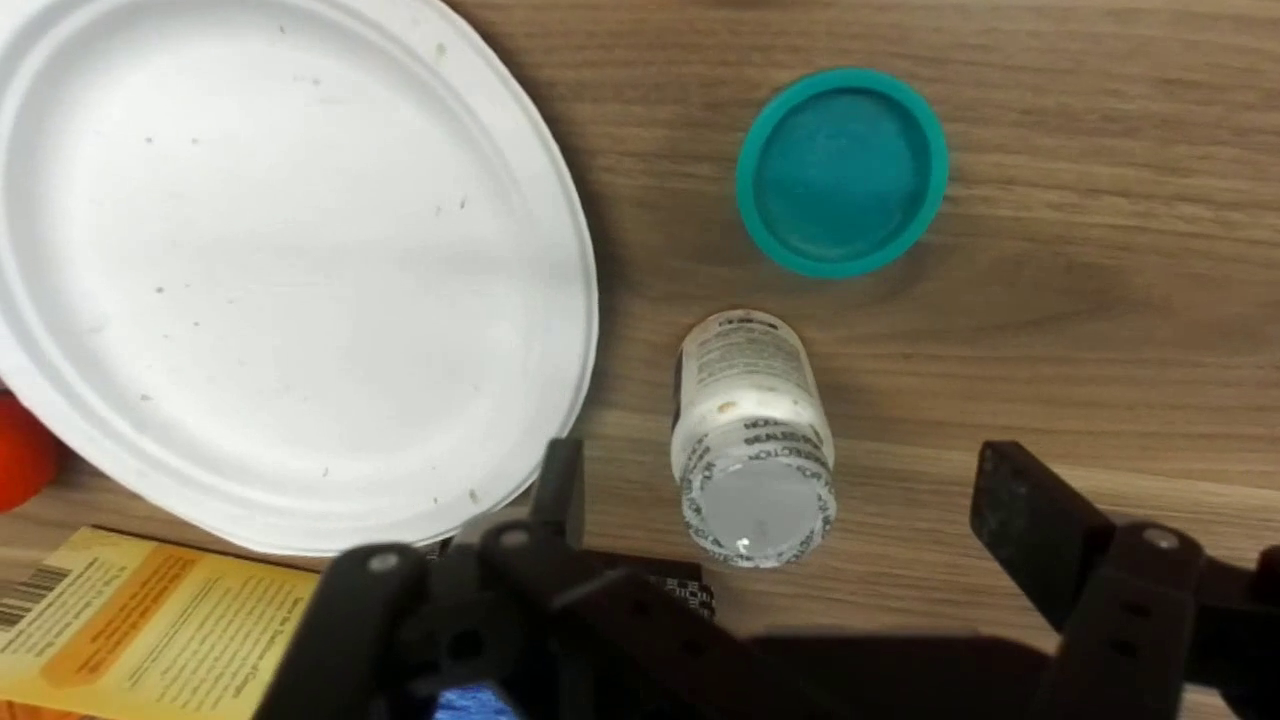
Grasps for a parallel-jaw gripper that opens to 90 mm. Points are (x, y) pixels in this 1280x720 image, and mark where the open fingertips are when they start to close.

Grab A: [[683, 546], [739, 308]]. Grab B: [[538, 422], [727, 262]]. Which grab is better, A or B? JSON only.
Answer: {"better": "A", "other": "misses"}

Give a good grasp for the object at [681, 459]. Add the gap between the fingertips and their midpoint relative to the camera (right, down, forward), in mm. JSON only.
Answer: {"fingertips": [[636, 452], [863, 427]], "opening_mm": 66, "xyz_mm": [30, 22, 214]}

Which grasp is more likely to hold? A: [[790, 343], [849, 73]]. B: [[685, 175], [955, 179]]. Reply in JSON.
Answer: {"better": "B", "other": "finger_hits_object"}

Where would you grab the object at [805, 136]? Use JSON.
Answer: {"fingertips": [[721, 242], [933, 62]]}

